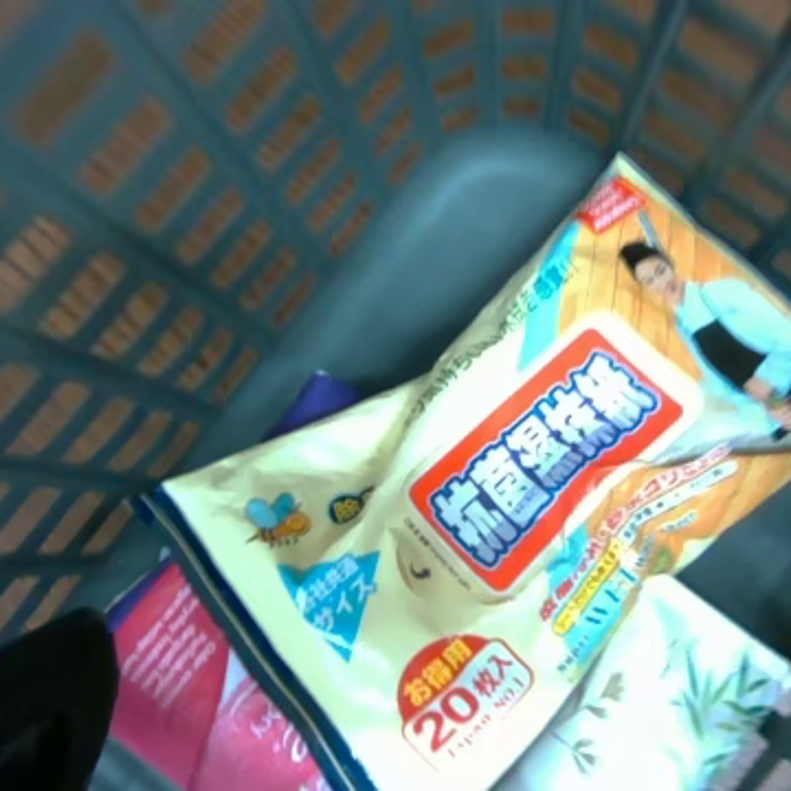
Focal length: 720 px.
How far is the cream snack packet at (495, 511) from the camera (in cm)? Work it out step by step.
Physical size ≈ 20.9 cm
Edges: (261, 681), (784, 303)
Apparent size = sqrt((784 - 261)^2 + (681 - 303)^2) = 645 px
Distance from the camera = focal length * physical size / apparent size = 720 * 20.9 / 645 = 23.3 cm
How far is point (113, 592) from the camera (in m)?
0.291
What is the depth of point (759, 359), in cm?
23.6
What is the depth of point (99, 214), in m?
0.170
